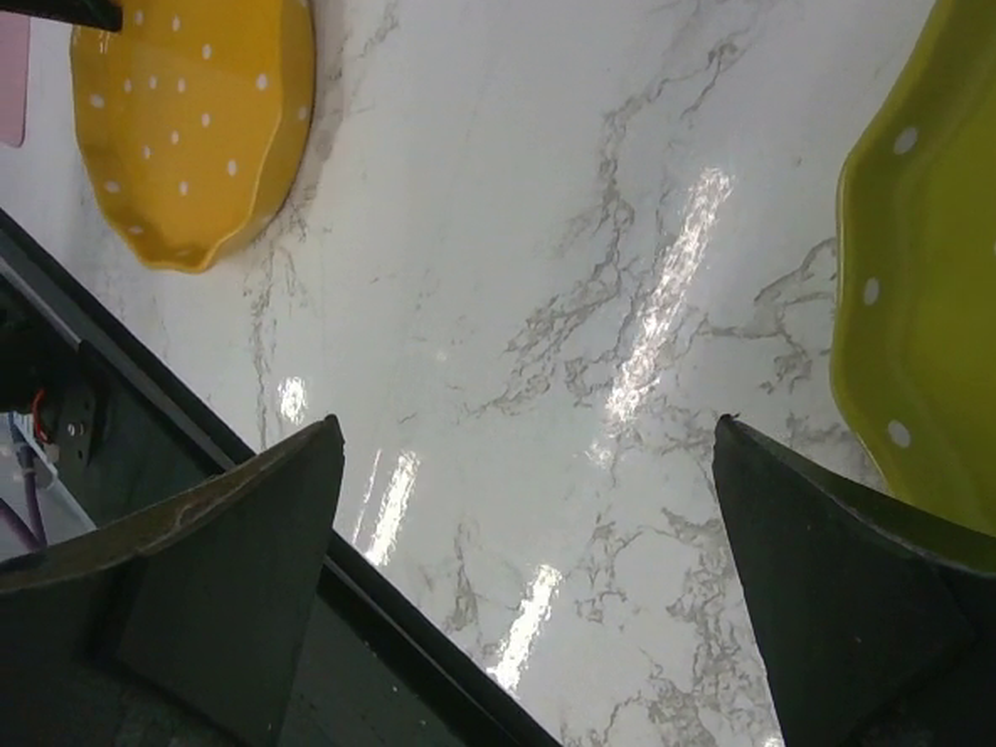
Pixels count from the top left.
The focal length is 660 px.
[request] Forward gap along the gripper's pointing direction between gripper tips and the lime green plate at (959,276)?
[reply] approximately 3.4 centimeters
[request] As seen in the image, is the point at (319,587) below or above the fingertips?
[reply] below
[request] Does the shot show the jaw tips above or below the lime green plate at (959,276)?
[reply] below
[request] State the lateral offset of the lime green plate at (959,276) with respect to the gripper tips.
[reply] right: 10.6 centimeters
